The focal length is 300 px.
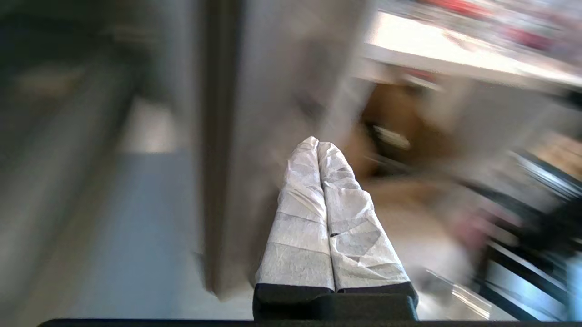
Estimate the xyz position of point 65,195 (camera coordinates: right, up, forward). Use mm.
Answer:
(-326, -45, 432)

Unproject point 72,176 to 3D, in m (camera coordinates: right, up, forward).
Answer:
(-0.331, -0.019, 0.451)

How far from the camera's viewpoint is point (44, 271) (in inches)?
14.74

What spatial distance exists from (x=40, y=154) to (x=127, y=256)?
19.5cm

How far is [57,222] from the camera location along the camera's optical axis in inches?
16.12

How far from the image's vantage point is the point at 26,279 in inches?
13.81

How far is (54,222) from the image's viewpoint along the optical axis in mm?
404

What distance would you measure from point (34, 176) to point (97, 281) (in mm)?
157

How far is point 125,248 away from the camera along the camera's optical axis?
1.557 ft

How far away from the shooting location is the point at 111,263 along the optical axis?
1.397 ft

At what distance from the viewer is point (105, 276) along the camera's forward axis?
40.7 cm

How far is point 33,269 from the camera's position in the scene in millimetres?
362

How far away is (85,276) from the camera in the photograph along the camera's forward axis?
1.236 ft

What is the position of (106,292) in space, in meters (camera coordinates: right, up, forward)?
(-0.250, -0.175, 0.403)
